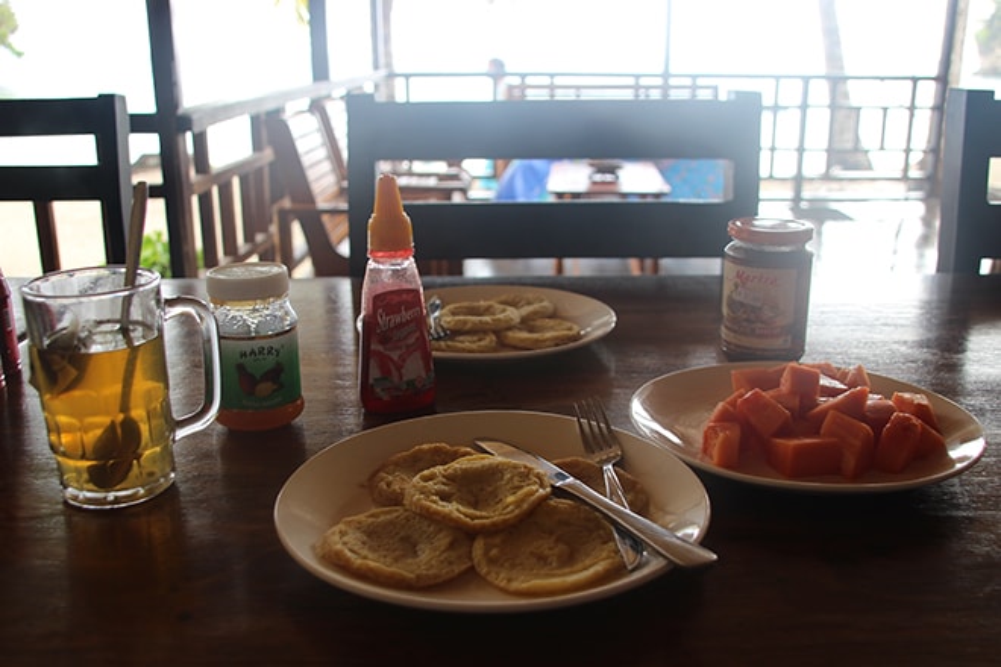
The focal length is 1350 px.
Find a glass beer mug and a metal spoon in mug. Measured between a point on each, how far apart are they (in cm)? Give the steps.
Glass beer mug: pixel (112, 381), depth: about 78.6 cm
Metal spoon in mug: pixel (126, 426), depth: about 79.3 cm
Difference across the image: about 2.8 cm
Depth difference = 79.3 - 78.6 = 0.7 cm
Distance = sqrt(difference across the image^2 + depth difference^2) = sqrt(2.8^2 + 0.7^2) = 2.9 cm
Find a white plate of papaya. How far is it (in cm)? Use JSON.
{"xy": [809, 428], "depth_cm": 82.7}
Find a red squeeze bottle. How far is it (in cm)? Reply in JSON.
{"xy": [392, 314], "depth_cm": 91.3}
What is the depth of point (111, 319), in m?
0.786
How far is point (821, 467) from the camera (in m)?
0.805
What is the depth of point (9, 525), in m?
0.783
